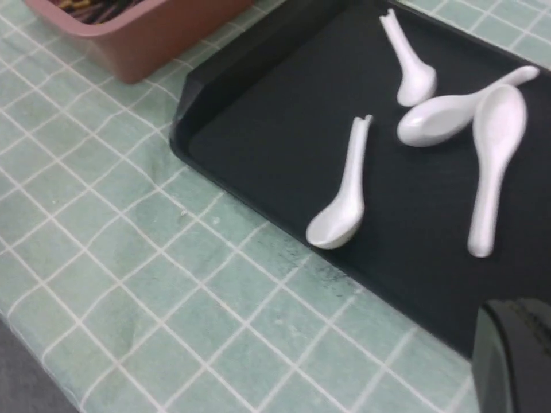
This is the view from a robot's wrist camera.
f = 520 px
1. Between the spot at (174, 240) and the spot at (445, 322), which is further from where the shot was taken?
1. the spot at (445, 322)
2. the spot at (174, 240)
2. the spot at (174, 240)
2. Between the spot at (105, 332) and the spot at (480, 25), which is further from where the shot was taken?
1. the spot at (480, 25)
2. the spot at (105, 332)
1. the spot at (480, 25)
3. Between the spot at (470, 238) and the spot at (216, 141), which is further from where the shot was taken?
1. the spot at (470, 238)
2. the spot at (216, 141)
2. the spot at (216, 141)
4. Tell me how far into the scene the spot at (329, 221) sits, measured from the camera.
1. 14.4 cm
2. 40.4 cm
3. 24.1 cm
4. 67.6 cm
2. 40.4 cm
